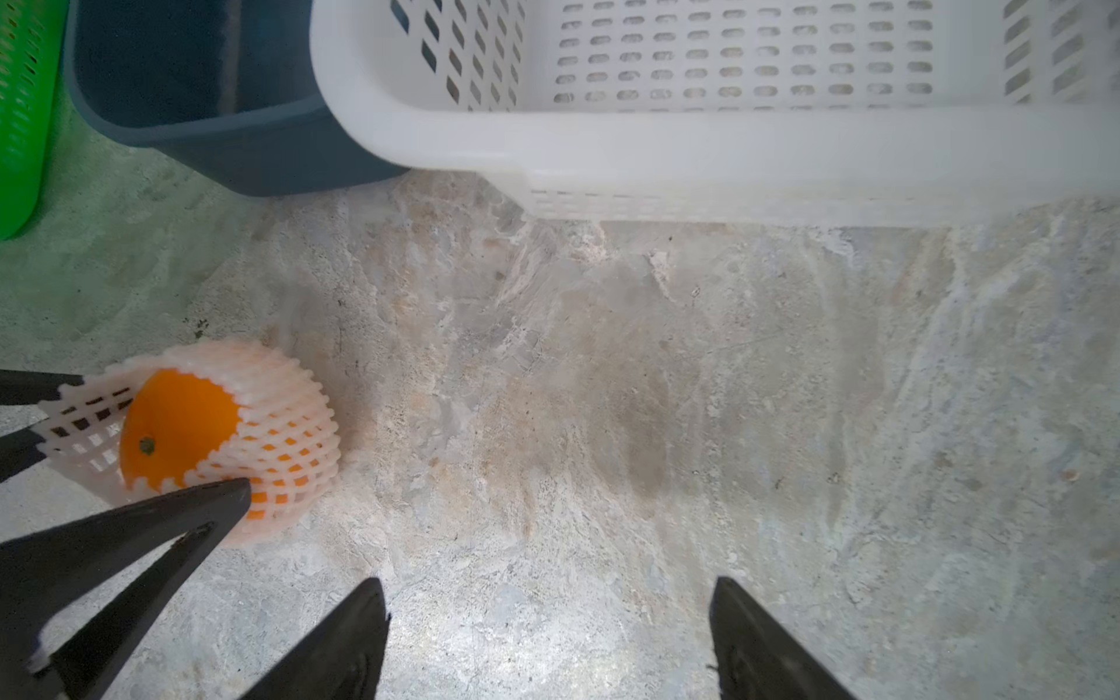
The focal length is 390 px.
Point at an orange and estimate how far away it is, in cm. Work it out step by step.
Position in the image: (181, 421)
Opposite edges: (124, 478), (213, 383)
Apparent size = √((213 − 124)² + (478 − 383)²) = 130 px
Real size ≈ 5.2 cm
Distance = focal length × real size / apparent size = 390 × 5.2 / 130 = 15.6 cm
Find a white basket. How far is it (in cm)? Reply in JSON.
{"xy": [717, 151], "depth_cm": 8.5}
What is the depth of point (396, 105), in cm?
10.0
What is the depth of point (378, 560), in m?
0.196
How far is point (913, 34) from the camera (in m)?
0.177
